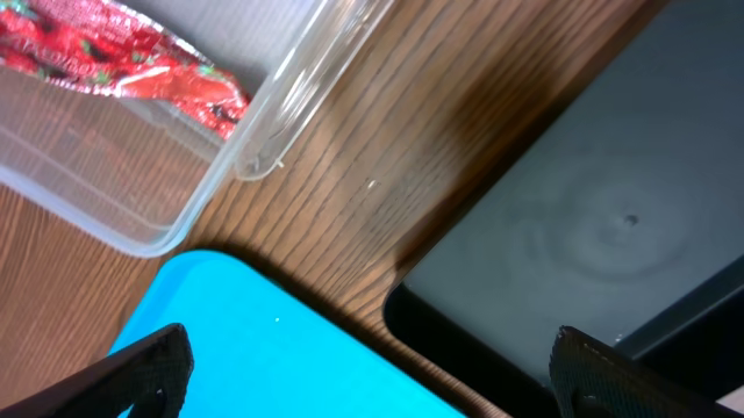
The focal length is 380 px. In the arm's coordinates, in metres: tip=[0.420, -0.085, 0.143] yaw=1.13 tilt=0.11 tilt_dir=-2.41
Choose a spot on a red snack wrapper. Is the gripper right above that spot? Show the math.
Red snack wrapper: pixel (86, 44)
Where the gripper would land: (395, 174)
Error right in the image ≈ -0.156 m
Error up in the image ≈ 0.073 m
Image right, in the arm's axes = (cos(yaw), sin(yaw)) = (cos(1.13), sin(1.13)) = (0.427, 0.904)
Image up, in the arm's axes = (-sin(yaw), cos(yaw)) = (-0.904, 0.427)
Move = error right × image right + error up × image up = -0.156 × (0.427, 0.904) + 0.073 × (-0.904, 0.427) = (-0.133, -0.110) m
Target = tip + move = (0.420, -0.085) + (-0.133, -0.110) = (0.287, -0.195) m
Distance to move = √((-0.133)² + (-0.110)²) = 0.173 m
Lined up (within 0.02 m)? 0.173 ≥ 0.02, so no
